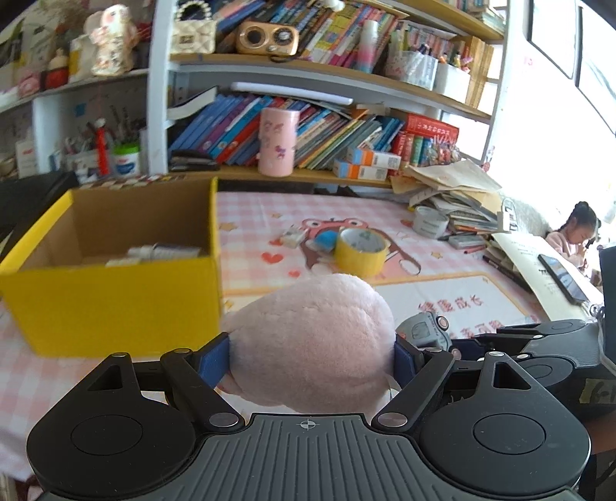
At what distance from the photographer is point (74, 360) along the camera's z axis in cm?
21.8

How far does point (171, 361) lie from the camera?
0.085 meters

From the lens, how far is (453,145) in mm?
777

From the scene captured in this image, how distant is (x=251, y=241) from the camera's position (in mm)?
469

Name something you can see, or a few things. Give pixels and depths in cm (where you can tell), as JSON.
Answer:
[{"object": "child", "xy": [574, 234]}, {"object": "pink cup", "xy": [278, 141], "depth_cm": 61.1}, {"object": "open yellow box", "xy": [115, 305], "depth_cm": 20.3}, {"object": "yellow tape roll", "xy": [360, 251]}, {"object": "pink plush pig", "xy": [311, 340], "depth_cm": 11.4}]

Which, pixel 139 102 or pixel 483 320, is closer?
pixel 483 320

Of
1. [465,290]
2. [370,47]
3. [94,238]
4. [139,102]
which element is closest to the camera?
[94,238]

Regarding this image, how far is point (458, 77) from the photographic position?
0.582 metres

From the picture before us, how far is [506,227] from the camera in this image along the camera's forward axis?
0.588 m

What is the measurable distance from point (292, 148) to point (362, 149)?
200mm

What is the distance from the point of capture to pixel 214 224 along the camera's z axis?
25.5cm

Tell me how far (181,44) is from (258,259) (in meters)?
0.508

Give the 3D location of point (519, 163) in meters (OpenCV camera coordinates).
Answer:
(1.049, -0.506, 1.092)

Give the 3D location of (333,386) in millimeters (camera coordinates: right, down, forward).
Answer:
(10, 50, 111)

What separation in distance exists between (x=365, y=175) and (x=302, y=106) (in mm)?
250

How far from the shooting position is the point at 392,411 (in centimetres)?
6.2

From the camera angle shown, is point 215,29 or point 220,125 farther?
point 220,125

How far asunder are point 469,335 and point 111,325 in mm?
425
